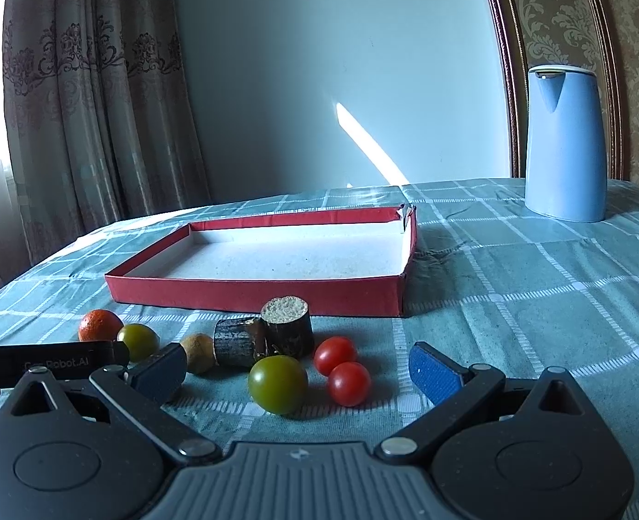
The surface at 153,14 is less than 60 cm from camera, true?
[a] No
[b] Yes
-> a
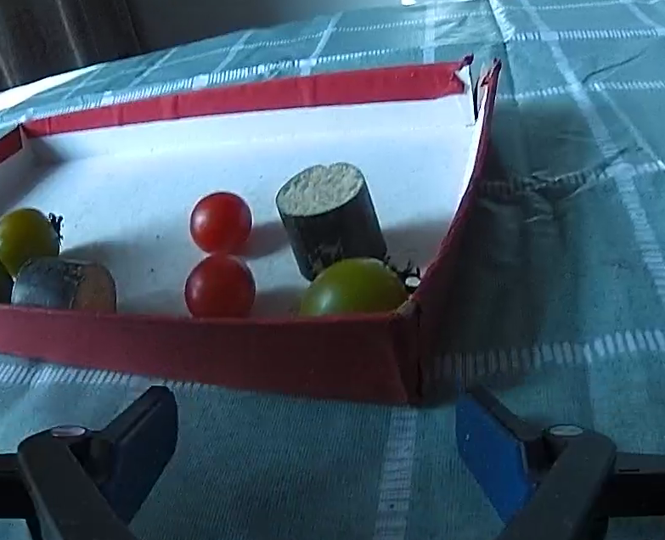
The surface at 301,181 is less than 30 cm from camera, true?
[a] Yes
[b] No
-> a
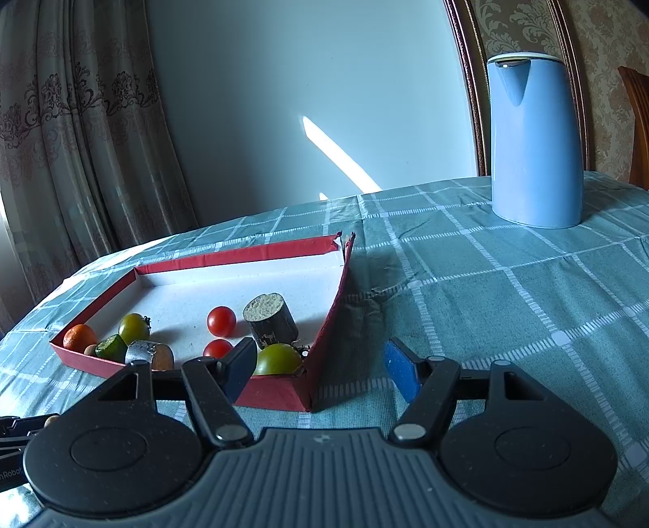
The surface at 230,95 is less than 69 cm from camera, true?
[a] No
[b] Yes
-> a
